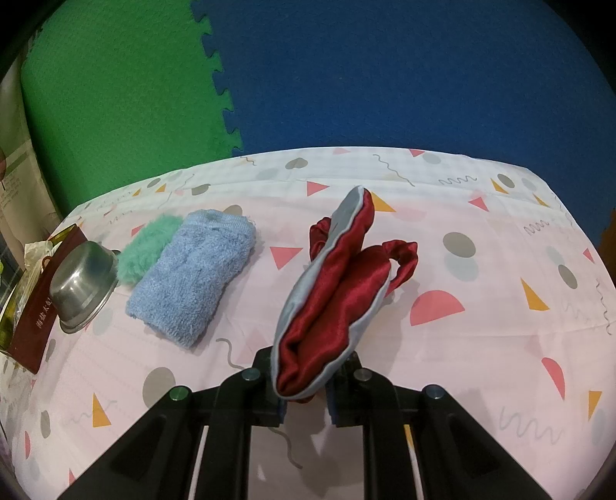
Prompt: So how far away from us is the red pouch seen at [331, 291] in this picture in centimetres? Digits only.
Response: 7.8

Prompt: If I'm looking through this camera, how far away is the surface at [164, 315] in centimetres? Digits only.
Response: 12.4

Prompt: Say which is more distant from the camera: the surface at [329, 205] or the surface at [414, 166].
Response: surface at [414, 166]

